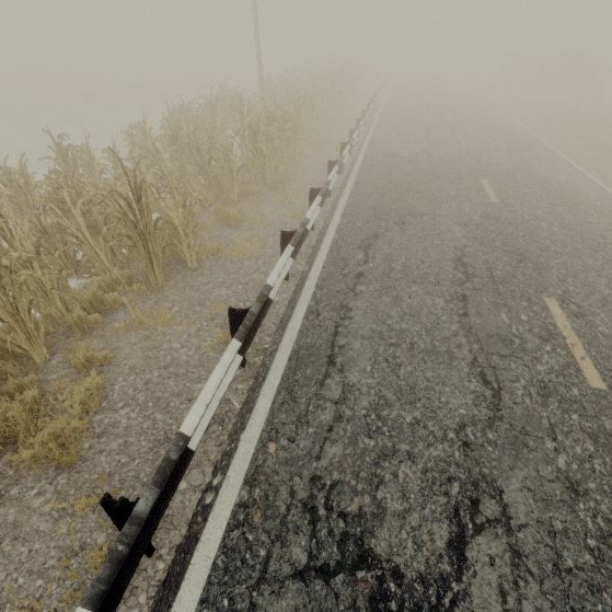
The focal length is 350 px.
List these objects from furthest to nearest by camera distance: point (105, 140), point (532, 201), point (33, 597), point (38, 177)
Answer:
point (105, 140) → point (38, 177) → point (532, 201) → point (33, 597)

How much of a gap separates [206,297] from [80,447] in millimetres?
2603

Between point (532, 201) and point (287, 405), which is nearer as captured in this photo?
point (287, 405)

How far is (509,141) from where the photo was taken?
1397 centimetres

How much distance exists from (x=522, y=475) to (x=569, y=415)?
3.39 ft

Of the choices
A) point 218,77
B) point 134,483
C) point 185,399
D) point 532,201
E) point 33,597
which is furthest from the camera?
point 218,77

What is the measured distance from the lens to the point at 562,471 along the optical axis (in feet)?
10.5

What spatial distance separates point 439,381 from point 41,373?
15.4 ft

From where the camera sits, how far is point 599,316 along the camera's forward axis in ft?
16.4

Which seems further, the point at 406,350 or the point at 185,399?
the point at 406,350

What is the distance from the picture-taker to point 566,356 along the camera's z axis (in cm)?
435

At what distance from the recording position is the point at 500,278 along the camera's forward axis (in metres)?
5.72

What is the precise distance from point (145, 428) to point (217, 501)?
1.22m

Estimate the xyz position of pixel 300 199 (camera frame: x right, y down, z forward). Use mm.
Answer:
(-137, -2721, 8867)

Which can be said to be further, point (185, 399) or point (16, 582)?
point (185, 399)

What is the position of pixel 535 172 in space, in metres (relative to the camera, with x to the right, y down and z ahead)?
(7.13, -4.16, 10.68)

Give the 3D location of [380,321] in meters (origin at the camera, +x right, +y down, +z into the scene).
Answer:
(1.03, 0.21, 4.85)

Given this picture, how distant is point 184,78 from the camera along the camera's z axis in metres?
33.9

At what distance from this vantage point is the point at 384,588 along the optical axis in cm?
254

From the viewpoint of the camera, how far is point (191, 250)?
599 centimetres
